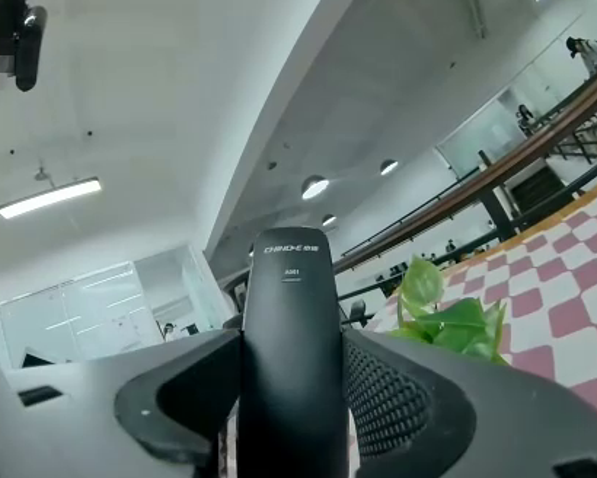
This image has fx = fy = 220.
The camera is separated from the spot at (289, 181) by 15 ft.
Seen from the camera, the spot at (195, 225) lies at a depth of 11 ft.
In this image, the depth of the spot at (485, 184) is roughly 2 ft.
The distance separating the black telephone handset near (294, 290) and the spot at (249, 102) is roughly 6 ft.
The z-distance from the camera to the spot at (133, 153) is 8 ft.
The depth of the spot at (420, 248) is 19 ft.
From the spot at (289, 181) to the spot at (313, 258) it is 16 ft.
